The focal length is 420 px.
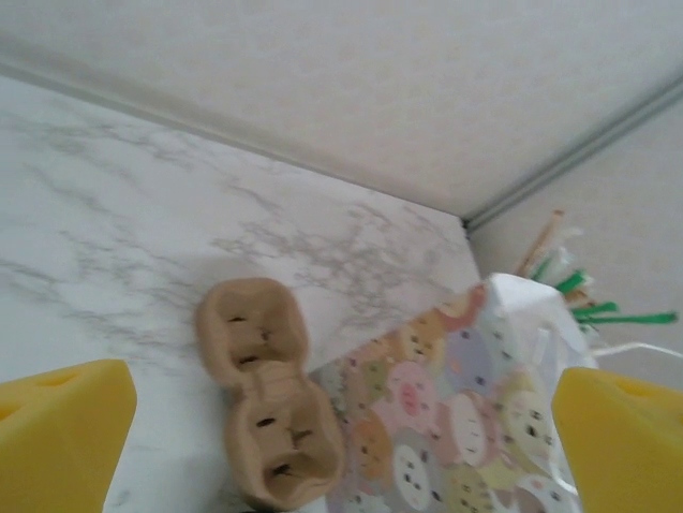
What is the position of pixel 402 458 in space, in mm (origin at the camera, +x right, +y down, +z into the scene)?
(53, 174, 360)

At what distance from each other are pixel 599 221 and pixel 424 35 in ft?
1.56

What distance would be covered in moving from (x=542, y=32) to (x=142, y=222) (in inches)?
21.84

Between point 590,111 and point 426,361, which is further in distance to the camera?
point 590,111

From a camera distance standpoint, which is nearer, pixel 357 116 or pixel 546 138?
pixel 357 116

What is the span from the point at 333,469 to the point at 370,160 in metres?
0.50

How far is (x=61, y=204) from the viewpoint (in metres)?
0.42

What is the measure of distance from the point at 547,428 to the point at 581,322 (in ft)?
0.97

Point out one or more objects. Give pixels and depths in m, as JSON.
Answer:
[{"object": "patterned paper bag", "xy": [449, 429], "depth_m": 0.326}]

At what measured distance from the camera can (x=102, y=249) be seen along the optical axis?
42.6 centimetres

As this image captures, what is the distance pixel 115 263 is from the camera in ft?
1.40

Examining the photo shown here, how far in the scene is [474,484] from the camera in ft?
1.00

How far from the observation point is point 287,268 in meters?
0.56

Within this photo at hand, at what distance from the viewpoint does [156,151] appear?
52.2 centimetres

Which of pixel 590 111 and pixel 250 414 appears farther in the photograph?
pixel 590 111

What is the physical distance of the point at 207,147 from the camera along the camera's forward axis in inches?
22.67

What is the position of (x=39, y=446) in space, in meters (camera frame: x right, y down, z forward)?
(-0.048, 0.030, 0.067)

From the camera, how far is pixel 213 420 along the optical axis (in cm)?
41.4
